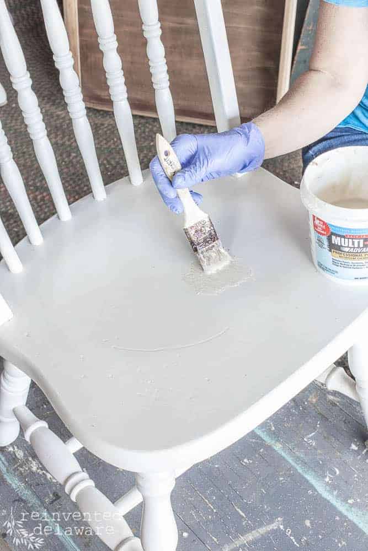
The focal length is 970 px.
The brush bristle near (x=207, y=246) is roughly 4 cm across.
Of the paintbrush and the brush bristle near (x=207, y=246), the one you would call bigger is the paintbrush.
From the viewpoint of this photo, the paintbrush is 128 cm away.
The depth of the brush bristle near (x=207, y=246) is 129 cm.
